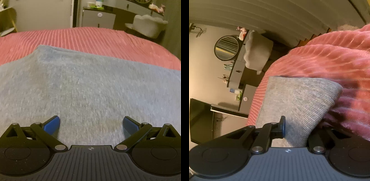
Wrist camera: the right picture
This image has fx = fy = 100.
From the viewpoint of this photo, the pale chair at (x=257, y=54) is 122.8cm away.
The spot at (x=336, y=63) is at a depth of 14.0cm.
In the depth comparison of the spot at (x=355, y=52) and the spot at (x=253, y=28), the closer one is the spot at (x=355, y=52).
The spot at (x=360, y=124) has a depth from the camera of 7.7cm.
